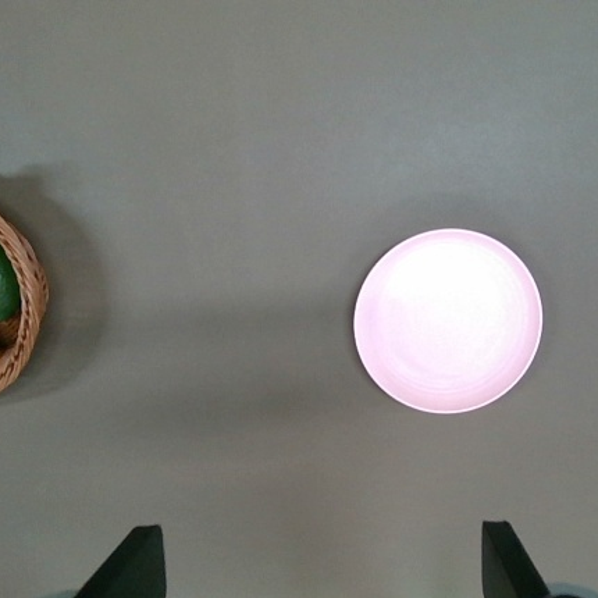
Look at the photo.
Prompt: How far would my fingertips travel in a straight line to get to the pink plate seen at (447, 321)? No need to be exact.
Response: The pink plate seen at (447, 321) is 44cm away.

